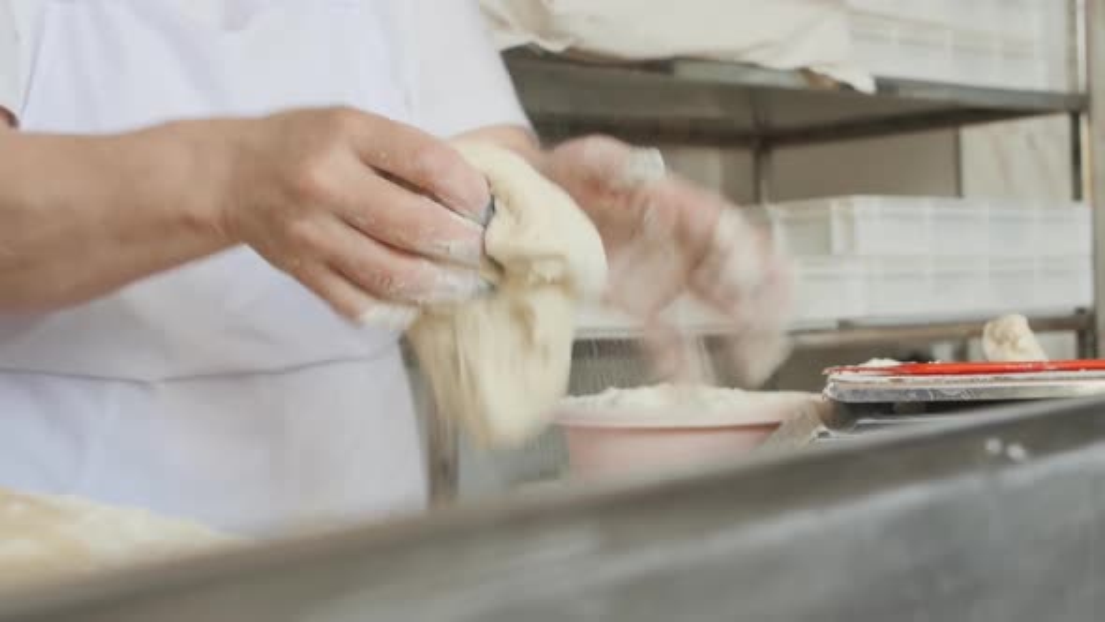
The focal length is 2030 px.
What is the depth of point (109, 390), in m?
1.92
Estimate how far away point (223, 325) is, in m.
1.94
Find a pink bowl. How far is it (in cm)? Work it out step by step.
Pixel: (671, 433)
Endpoints: (568, 446), (821, 399)
Apparent size = √((821 - 568)² + (446 - 399)²) = 257 px
Real size ≈ 21.5 cm
Depth = focal length · real size / apparent size = 2030 · 21.5 / 257 = 169.8 cm
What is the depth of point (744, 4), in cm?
296.7
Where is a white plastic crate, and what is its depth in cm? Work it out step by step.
Pixel: (929, 227)
Endpoints: (772, 223), (1090, 235)
Apparent size = √((1090 - 772)² + (235 - 223)²) = 318 px
Real size ≈ 51.8 cm
Depth = focal length · real size / apparent size = 2030 · 51.8 / 318 = 330.7 cm
